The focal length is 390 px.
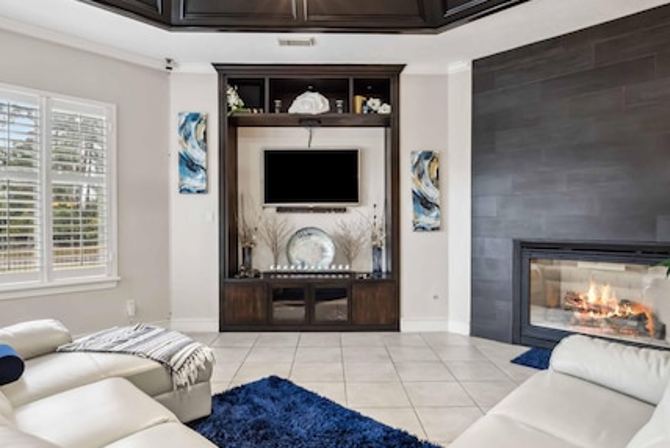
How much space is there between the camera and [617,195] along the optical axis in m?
3.18

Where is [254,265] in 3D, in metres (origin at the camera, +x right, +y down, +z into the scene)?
(-0.93, 0.48, 4.43)

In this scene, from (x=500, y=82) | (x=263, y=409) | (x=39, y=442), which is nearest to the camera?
(x=39, y=442)

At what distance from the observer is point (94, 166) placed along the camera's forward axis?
3695mm

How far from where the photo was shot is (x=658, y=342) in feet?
10.2

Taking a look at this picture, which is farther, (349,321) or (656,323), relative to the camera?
(349,321)

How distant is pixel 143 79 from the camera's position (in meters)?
3.97

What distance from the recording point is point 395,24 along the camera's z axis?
317 centimetres

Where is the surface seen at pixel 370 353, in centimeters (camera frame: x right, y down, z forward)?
(32, 117, 346)

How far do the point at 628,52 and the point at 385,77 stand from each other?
6.81 ft

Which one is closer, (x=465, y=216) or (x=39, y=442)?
(x=39, y=442)

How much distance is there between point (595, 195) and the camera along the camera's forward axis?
328 cm

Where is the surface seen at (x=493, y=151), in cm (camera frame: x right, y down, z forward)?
(156, -71, 383)

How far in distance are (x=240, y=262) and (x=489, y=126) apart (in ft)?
9.86

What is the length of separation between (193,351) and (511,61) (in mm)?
3692

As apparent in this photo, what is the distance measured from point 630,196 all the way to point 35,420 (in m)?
4.01

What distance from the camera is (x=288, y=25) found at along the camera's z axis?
3163 millimetres

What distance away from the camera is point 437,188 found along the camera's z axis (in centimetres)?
412

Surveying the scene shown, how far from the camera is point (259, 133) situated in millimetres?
4427

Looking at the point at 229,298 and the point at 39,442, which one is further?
the point at 229,298

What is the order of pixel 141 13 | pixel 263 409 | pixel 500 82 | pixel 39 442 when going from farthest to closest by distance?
pixel 500 82 > pixel 141 13 > pixel 263 409 > pixel 39 442

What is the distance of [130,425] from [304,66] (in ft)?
11.7

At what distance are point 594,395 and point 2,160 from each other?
434cm
